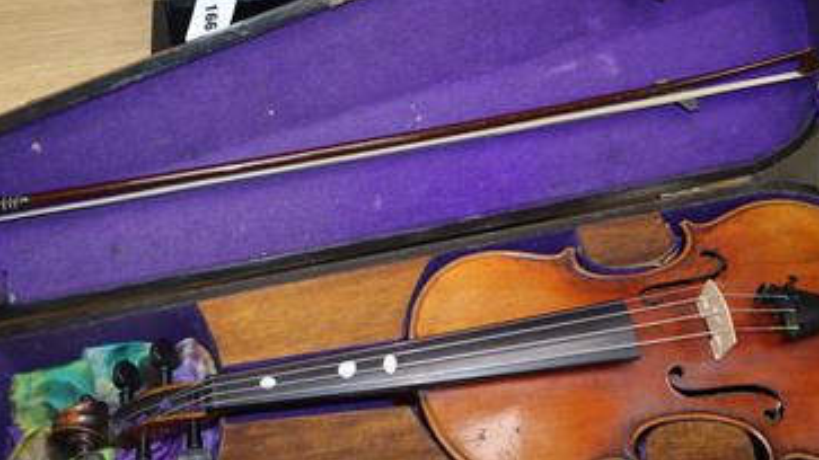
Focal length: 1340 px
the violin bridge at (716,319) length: 50 mm
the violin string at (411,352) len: 423 mm
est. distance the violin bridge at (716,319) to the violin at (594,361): 86 mm
